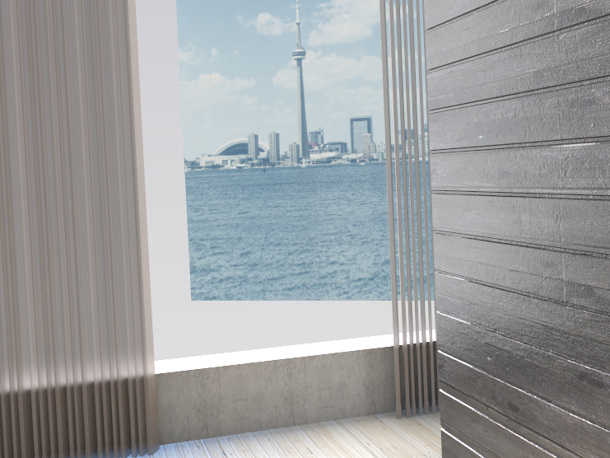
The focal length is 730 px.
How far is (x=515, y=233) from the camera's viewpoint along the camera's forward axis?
6.27 feet

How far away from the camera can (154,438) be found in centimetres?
260

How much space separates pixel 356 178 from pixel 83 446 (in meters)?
29.5

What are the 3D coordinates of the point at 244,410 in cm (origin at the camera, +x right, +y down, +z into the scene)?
(-23, 68, 276)

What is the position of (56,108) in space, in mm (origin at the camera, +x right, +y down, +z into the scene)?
(-840, -407, 2418)

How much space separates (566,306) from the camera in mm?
1745

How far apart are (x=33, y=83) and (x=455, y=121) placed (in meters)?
1.38

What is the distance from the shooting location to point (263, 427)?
2782 millimetres

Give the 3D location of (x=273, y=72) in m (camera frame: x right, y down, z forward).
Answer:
(-1.39, -6.97, 32.13)

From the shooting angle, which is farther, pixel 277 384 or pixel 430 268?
pixel 430 268

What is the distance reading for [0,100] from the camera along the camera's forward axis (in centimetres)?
235

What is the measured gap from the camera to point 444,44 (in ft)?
7.15

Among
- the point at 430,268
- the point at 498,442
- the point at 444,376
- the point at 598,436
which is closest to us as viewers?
the point at 598,436

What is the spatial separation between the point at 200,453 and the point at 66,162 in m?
1.11

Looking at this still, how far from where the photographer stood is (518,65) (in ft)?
6.04

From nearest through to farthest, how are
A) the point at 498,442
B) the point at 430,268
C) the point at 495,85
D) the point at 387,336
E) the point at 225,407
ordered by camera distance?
1. the point at 495,85
2. the point at 498,442
3. the point at 225,407
4. the point at 387,336
5. the point at 430,268

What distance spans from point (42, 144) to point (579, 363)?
176 cm

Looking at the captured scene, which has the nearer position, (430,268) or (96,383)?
(96,383)

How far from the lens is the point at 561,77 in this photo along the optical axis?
169cm

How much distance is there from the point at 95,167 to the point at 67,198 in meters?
0.14

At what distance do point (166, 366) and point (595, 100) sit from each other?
1801mm

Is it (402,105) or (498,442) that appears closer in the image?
(498,442)

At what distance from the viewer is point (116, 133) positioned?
97.2 inches
